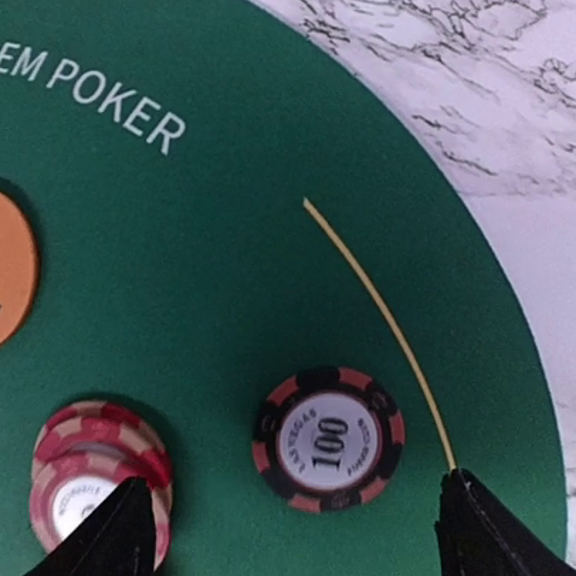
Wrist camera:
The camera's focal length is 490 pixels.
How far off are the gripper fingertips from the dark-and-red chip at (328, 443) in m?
0.029
